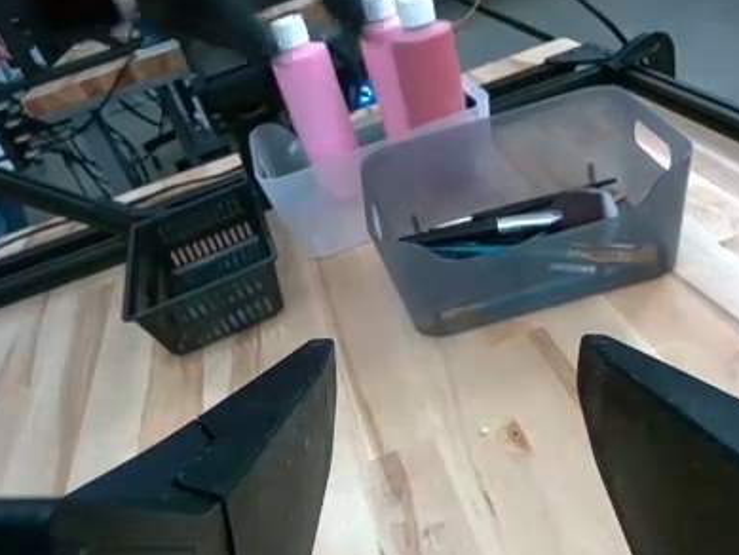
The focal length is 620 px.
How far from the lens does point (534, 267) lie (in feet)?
1.228

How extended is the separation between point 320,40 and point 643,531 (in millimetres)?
503

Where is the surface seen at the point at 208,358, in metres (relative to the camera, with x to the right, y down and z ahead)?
(-0.116, 0.058, 0.457)

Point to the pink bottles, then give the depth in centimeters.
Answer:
[377,67], 50.5 centimeters

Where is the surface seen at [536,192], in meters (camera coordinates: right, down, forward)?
(0.138, -0.069, 0.498)

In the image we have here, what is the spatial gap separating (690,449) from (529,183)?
0.440 m

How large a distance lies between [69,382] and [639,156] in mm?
459

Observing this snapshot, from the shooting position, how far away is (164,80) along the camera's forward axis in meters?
1.592

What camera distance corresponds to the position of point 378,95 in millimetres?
529

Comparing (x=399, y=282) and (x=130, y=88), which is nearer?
(x=399, y=282)

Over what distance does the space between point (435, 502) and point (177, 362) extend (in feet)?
0.790

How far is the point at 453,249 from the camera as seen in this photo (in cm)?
44.1

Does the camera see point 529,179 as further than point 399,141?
Yes

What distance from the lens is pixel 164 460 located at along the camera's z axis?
0.067m

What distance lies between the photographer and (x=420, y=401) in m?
0.359

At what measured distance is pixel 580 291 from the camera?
38.5cm

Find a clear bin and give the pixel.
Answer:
(538,213)

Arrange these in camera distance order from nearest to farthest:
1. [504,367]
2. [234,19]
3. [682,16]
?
[234,19]
[504,367]
[682,16]

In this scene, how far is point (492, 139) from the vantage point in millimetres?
468
